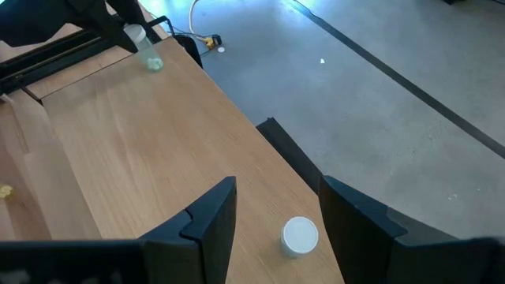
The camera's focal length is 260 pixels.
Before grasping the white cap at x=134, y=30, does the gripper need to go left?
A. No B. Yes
B
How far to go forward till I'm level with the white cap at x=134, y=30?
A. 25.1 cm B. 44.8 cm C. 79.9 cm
A
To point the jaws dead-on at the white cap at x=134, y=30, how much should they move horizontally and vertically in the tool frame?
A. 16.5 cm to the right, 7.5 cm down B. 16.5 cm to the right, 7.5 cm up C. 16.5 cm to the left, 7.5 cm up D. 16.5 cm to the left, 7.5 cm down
C
